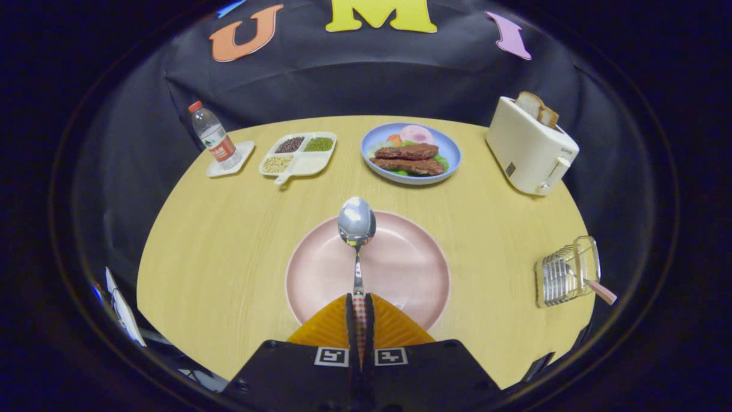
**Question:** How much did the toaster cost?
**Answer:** Can't tell from the photo

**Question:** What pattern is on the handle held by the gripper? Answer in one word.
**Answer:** Checked

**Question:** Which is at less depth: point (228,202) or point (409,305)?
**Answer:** Point (409,305)

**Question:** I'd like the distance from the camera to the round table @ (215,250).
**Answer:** ~265 millimeters

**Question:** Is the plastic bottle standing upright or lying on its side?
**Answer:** Standing upright

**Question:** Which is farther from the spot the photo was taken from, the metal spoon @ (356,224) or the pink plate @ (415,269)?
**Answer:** The pink plate

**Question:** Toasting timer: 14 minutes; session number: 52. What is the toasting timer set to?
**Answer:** 14 minutes

